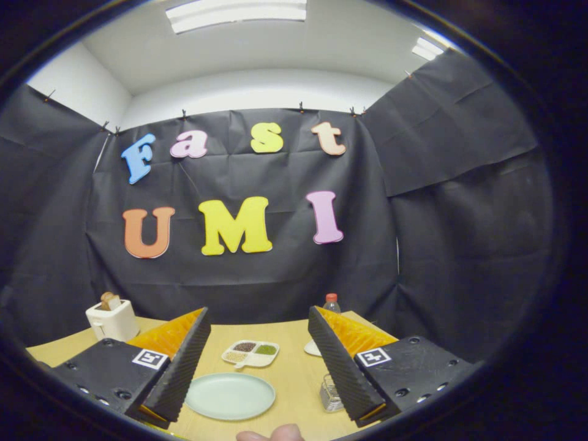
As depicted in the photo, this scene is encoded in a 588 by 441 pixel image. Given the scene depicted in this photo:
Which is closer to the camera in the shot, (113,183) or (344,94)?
(113,183)

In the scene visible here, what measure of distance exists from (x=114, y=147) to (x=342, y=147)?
5.039 ft

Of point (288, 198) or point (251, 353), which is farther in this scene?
point (288, 198)

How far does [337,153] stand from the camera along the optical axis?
1156 millimetres

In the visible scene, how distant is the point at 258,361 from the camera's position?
1.390 ft

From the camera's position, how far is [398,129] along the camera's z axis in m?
0.986

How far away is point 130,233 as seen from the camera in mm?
778

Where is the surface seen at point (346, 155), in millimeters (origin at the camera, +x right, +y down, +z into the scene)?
(347, -468, 1158)

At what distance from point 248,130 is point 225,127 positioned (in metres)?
0.148

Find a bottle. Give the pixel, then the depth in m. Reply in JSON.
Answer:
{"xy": [332, 302], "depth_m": 0.497}

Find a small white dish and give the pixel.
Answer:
(312,348)

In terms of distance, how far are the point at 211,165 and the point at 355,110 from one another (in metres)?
1.322

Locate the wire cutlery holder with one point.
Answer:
(330, 394)

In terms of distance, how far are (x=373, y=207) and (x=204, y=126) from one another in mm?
1164

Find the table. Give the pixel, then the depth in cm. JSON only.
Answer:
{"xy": [289, 334], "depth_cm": 64.3}

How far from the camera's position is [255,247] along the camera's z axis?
94.6 cm

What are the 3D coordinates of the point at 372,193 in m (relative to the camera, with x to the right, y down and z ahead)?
(0.469, -0.184, 1.101)

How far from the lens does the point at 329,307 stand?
0.495 meters

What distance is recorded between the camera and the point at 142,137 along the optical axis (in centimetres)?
88.3

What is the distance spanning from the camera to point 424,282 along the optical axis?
815 mm

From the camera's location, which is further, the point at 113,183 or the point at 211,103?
the point at 211,103

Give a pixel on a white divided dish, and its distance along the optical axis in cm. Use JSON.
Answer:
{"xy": [250, 353], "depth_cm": 46.5}

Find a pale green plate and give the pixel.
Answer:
[230,396]
